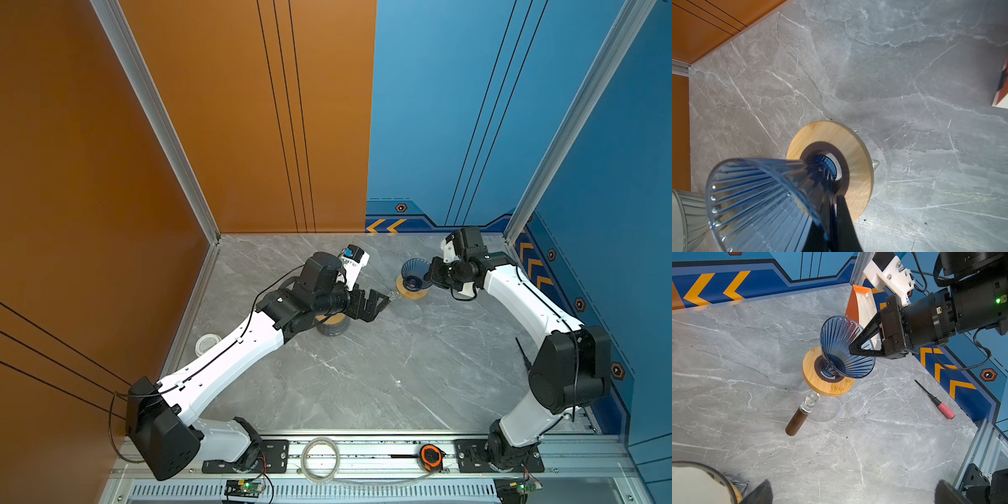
What is the distance between the camera and the coffee filters at pixel [673, 494] in mm? Reply in plain English.
Answer: The range from the camera to the coffee filters at pixel [673, 494] is 137 millimetres.
Should the TCP slide left or right to align with the coffee filters at pixel [673, 494]? Reply in plain English.
Answer: Aligning the TCP with the coffee filters at pixel [673, 494] requires a shift to the left.
How far forward along the gripper's pointing direction does the blue dripper at pixel [839, 335] sit relative to the gripper's fingertips in mm? Reply in plain English.
Answer: Measured along the approach axis, the fingertips are short of the blue dripper at pixel [839, 335] by 224 millimetres.
How far do the fingertips need to slide left or right to match up with the blue dripper at pixel [839, 335] in mm? Reply in plain English.
Answer: The side-to-side move that centers the gripper on the blue dripper at pixel [839, 335] is 22 millimetres left.
